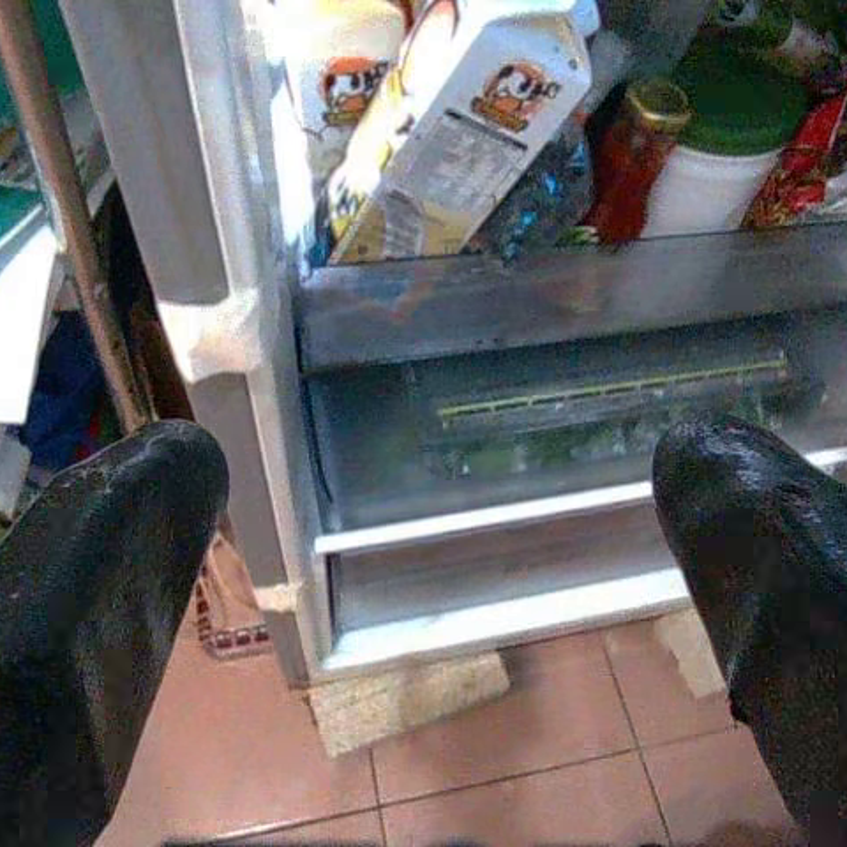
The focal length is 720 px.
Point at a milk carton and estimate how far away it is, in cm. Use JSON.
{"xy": [489, 74], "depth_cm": 33.1}
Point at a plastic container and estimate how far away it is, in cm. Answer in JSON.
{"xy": [749, 106], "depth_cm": 40.5}
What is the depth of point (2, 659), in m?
0.06
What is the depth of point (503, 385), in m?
0.51
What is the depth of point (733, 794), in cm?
71.8
